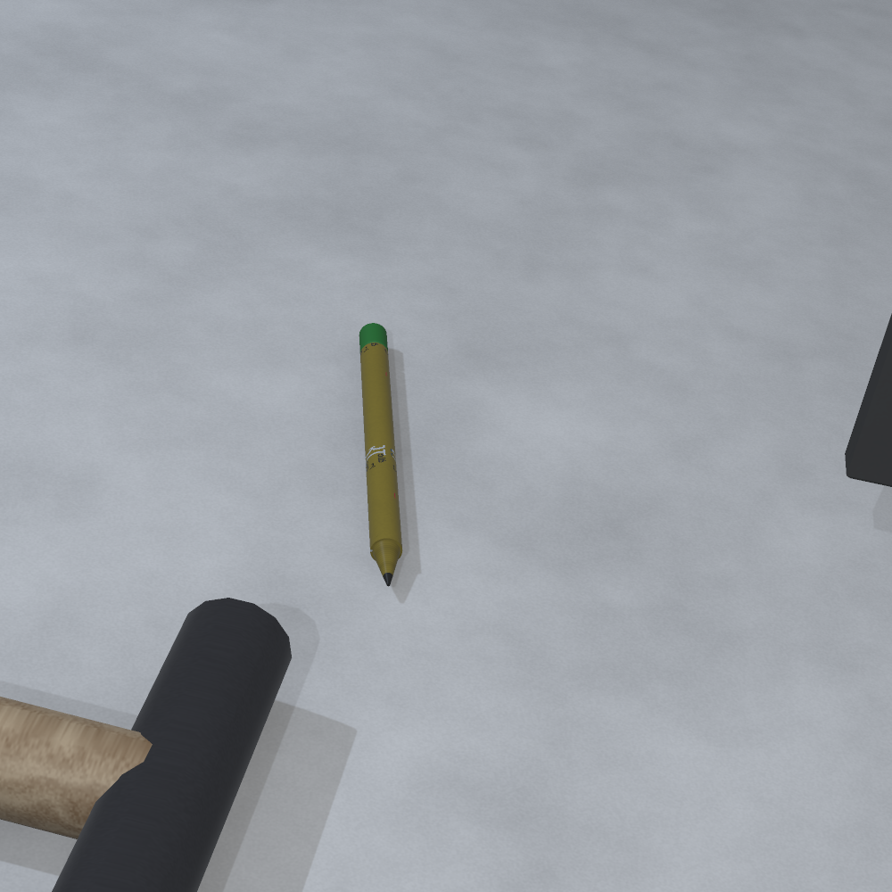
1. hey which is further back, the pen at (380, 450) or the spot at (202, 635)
The pen at (380, 450).
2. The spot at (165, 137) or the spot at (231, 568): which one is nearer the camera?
The spot at (231, 568).
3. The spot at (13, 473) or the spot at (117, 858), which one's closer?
The spot at (117, 858).
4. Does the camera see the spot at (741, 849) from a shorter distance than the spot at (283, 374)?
Yes.
